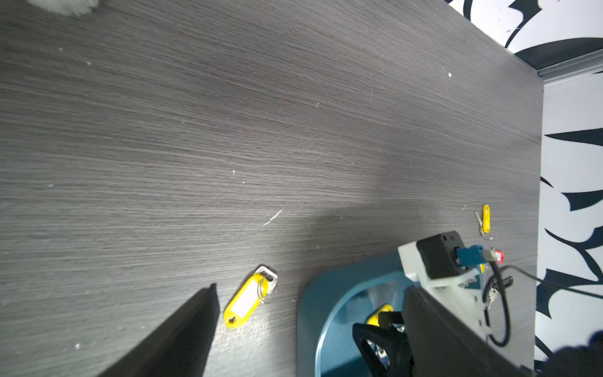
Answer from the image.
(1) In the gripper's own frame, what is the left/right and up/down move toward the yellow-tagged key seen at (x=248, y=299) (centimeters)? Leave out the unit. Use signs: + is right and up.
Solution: [-5.4, -9.2]
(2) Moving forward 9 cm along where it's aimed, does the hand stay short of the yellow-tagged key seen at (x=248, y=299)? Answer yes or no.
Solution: no
